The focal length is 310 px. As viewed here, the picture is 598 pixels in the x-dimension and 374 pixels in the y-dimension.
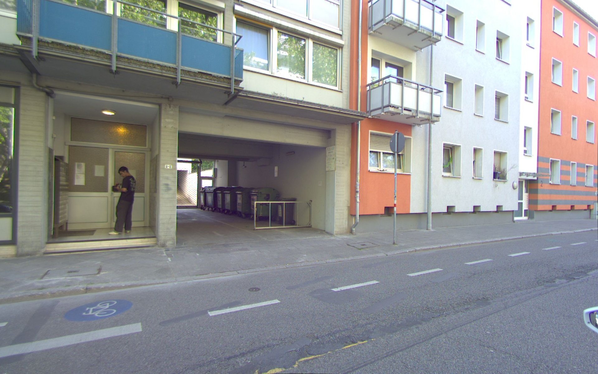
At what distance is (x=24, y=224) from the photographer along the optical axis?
6167mm

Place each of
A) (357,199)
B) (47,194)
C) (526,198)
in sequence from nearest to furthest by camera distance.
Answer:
(47,194), (357,199), (526,198)

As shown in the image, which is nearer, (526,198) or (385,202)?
(385,202)

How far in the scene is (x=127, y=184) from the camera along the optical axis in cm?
807

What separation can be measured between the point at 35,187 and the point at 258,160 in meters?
9.59

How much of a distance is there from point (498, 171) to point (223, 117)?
1353 cm

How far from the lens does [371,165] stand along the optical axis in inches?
438

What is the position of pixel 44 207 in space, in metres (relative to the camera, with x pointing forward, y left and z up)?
(6.56, 5.49, -0.37)

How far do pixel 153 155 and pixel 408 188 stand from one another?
343 inches

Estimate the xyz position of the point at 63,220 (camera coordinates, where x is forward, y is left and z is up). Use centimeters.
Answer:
(843, 655, -83)

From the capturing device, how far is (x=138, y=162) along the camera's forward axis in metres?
9.38

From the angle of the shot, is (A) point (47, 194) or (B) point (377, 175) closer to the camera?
(A) point (47, 194)

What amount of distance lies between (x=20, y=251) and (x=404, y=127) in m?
11.4

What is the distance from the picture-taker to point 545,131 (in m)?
17.3

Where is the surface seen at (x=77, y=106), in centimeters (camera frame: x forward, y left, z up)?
(776, 568, 202)

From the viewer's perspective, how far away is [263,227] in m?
10.6

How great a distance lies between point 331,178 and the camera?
10129 millimetres

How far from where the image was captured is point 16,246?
611cm

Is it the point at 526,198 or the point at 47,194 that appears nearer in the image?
the point at 47,194

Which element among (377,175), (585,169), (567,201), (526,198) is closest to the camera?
(377,175)

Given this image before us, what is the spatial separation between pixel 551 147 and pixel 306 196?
15594 millimetres

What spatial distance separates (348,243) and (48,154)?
7.52 metres

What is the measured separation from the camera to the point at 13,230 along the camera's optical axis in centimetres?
604
